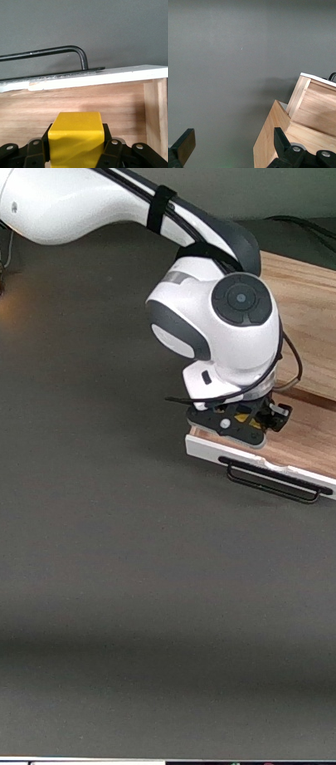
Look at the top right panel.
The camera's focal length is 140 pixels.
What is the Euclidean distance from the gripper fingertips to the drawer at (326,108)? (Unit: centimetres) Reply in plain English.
From the end effector fingertips to the drawer at (326,108) it is 41.4 centimetres.
